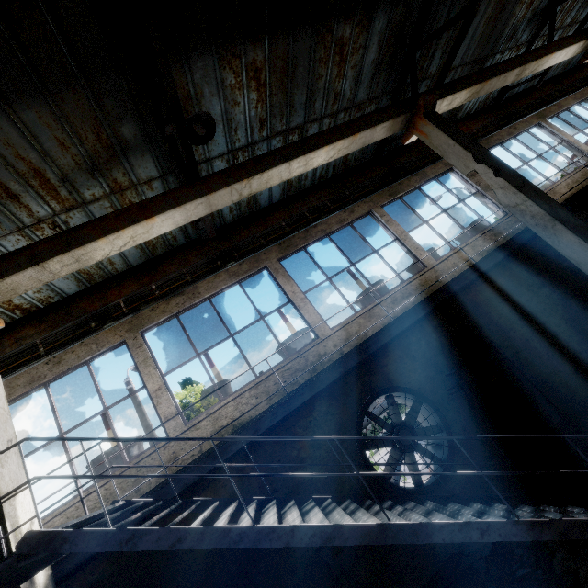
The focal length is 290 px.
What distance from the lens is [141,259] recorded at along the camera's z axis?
8172 millimetres

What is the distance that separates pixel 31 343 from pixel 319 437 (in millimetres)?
7835

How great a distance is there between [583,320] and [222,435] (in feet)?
33.7

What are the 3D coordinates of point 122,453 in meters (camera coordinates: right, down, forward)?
(-3.63, 3.37, 6.22)

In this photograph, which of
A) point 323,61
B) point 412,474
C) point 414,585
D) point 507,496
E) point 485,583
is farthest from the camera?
point 323,61

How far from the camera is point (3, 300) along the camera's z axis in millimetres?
4754

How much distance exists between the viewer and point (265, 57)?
5.96 metres

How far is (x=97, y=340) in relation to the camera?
283 inches

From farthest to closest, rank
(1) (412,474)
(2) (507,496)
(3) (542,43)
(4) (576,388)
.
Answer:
(3) (542,43), (4) (576,388), (2) (507,496), (1) (412,474)

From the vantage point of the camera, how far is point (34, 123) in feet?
15.4

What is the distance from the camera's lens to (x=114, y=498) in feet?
19.1

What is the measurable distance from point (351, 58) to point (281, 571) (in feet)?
36.6

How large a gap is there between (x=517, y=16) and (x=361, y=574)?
1602 centimetres

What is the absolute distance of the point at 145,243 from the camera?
7.81 m

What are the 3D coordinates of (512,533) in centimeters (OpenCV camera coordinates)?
(169, 185, 227)

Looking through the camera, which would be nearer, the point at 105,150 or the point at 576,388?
the point at 105,150

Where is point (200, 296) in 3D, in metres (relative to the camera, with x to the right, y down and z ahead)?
(-2.51, 0.06, 7.91)

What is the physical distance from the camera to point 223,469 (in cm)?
615

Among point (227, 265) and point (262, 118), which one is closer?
point (262, 118)

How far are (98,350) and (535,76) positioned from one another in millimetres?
17640

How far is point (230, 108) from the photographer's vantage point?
6.36 meters

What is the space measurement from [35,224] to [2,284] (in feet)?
6.34

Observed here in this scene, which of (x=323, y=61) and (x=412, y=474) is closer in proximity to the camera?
(x=412, y=474)
